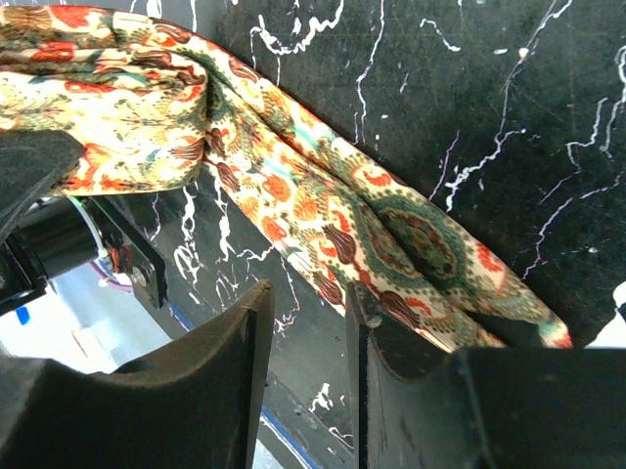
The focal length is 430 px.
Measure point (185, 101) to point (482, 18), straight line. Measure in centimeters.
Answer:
10.7
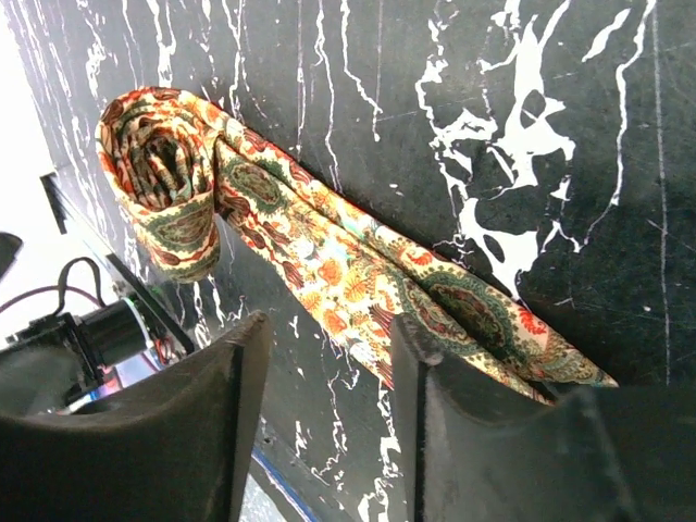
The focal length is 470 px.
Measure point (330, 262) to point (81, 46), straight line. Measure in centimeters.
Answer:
29.8
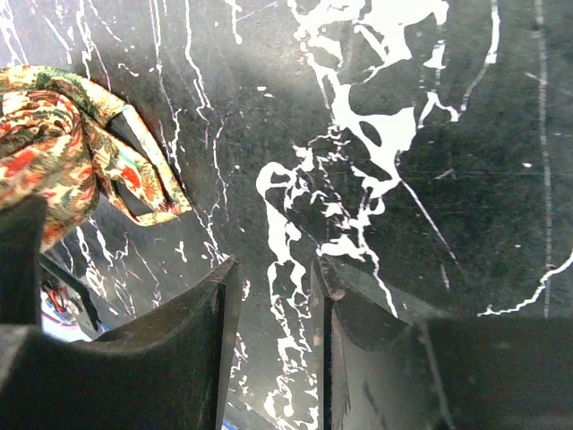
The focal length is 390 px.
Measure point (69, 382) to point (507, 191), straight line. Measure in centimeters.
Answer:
10.8
